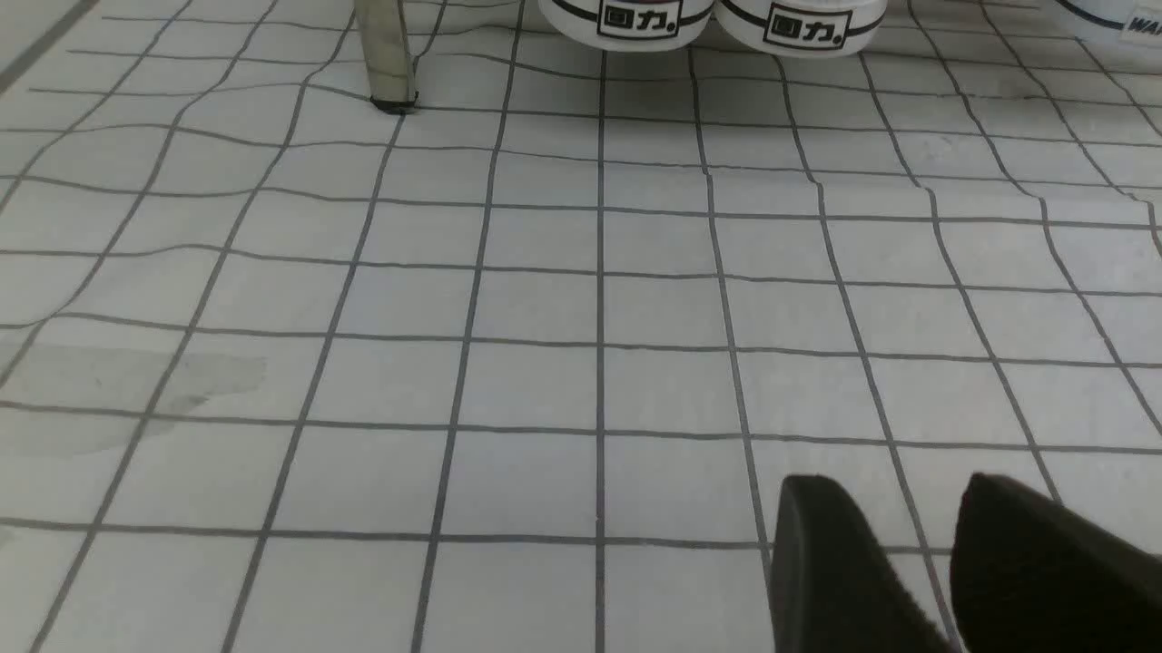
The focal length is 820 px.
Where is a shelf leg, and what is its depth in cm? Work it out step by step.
Position in the image: (390, 64)
Endpoints: (364, 60), (409, 52)
Span in pixels = √((409 - 364)² + (60 - 52)²) = 46 px
Actual span ≈ 2.2 cm
Distance from the camera = focal length · actual span / span in pixels = 820 · 2.2 / 46 = 39.2 cm
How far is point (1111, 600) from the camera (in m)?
0.089
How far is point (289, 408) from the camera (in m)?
0.288
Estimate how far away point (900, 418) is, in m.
0.294
